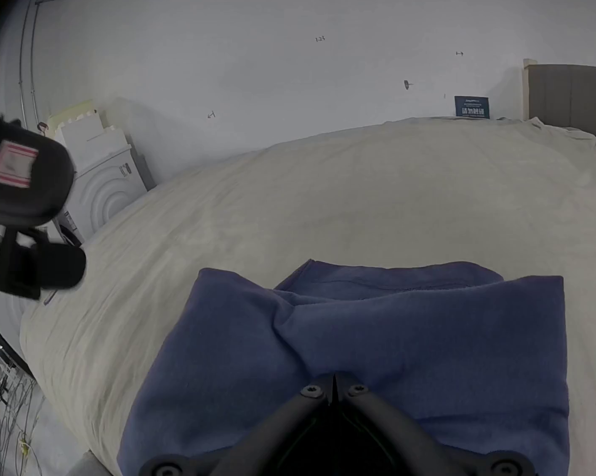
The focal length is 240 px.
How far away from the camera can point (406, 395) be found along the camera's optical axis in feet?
0.293

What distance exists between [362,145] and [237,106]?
87.2cm

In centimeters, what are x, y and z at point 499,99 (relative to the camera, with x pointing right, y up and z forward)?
(88.6, 70.6, 72.9)

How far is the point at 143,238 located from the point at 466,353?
0.541 meters

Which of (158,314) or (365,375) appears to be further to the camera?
(158,314)

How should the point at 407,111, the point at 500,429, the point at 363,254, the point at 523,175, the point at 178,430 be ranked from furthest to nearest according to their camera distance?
1. the point at 407,111
2. the point at 523,175
3. the point at 363,254
4. the point at 178,430
5. the point at 500,429

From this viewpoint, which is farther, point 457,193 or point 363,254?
point 457,193

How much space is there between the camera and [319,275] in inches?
7.28

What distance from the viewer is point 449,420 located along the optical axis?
0.074m

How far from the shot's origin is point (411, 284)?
150 millimetres

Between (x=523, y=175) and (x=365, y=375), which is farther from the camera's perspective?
(x=523, y=175)

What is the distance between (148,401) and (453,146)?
0.588 meters

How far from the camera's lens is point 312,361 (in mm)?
114

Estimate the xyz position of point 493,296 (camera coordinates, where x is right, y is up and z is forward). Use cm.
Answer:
(10.2, -2.8, 9.4)

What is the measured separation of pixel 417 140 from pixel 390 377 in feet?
1.794

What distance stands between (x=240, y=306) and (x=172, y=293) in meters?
0.143

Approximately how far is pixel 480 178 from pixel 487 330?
271 mm

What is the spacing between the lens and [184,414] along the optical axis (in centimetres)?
10.7

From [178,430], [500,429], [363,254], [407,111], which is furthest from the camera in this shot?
[407,111]

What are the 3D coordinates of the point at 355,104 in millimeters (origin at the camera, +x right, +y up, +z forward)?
(234, 620, 976)

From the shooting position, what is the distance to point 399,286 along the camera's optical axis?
0.152 m

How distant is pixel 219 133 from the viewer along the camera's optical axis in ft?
3.975

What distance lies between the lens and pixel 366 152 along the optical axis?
480mm
